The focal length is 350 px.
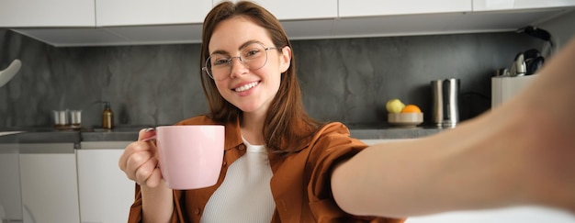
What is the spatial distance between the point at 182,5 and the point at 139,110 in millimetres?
796

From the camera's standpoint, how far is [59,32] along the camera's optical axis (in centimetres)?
188

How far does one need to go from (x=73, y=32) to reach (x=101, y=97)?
1.49 feet

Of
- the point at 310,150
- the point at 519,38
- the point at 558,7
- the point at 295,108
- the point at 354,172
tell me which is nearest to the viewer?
the point at 354,172

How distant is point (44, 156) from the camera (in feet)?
5.41

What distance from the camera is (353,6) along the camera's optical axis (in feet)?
5.45

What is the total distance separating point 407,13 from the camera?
1.65 m

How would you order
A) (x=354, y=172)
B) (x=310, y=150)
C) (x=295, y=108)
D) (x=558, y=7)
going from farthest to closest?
1. (x=558, y=7)
2. (x=295, y=108)
3. (x=310, y=150)
4. (x=354, y=172)

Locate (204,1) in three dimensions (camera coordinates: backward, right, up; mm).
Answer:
(-1713, -408, 542)

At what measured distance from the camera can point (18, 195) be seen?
1.66 m

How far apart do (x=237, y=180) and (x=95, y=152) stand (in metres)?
1.20

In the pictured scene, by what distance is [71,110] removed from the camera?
7.02 ft

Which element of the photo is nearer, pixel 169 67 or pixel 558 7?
pixel 558 7

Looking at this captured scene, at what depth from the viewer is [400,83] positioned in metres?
2.07

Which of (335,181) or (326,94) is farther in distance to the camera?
(326,94)

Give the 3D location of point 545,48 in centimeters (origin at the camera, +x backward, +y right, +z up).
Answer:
(-182, 135, 33)

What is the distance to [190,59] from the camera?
2.14m

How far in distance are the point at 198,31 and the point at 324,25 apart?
2.23ft

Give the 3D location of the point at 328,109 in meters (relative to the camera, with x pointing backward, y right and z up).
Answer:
(-2.11, 0.25, 0.01)

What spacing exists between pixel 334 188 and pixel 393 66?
1776mm

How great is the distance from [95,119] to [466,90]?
88.8 inches

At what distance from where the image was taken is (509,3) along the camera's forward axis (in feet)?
5.25

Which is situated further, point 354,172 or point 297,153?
point 297,153
